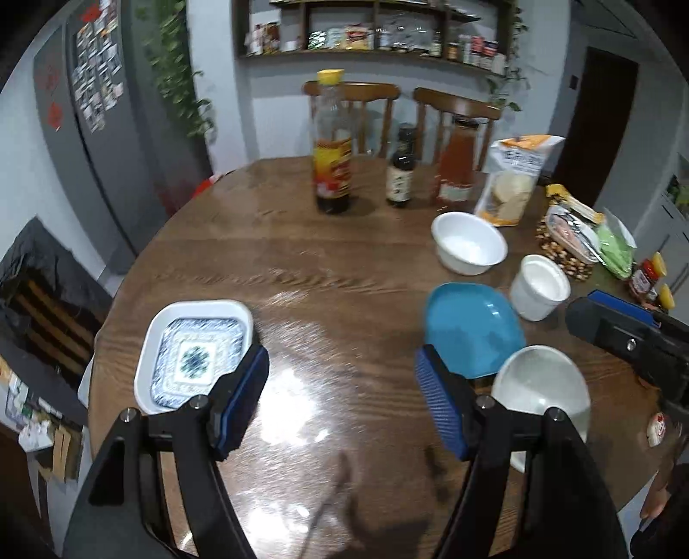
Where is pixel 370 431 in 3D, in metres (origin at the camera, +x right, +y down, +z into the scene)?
(0.024, 0.148, 0.229)

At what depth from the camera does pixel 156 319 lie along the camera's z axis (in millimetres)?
272

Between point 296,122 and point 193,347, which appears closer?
point 193,347

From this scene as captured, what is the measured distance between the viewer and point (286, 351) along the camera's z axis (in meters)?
0.285

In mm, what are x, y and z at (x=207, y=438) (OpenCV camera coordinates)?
(-41, 47, 61)

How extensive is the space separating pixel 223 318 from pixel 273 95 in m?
1.347

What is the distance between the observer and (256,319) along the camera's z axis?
12.28 inches

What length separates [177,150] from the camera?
0.968 m

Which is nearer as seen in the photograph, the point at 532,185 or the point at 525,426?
the point at 525,426

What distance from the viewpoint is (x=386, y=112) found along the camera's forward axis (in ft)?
3.331

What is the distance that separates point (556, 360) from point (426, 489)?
0.197 metres

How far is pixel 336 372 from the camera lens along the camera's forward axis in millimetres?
271

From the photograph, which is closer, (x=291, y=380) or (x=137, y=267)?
(x=291, y=380)

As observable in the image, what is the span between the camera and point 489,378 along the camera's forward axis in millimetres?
262

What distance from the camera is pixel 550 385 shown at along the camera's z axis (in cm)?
22.2

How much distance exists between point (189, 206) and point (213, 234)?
5.76 inches

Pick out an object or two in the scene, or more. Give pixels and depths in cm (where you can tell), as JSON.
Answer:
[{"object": "white cup", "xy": [541, 286]}, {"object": "snack bag", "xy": [515, 181], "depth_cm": 37.8}, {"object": "white bowl", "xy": [470, 243], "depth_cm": 39.7}, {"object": "teal plate", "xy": [472, 327], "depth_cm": 30.3}, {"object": "round wooden table", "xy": [327, 258], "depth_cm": 38.2}]

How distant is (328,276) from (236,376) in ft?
0.905
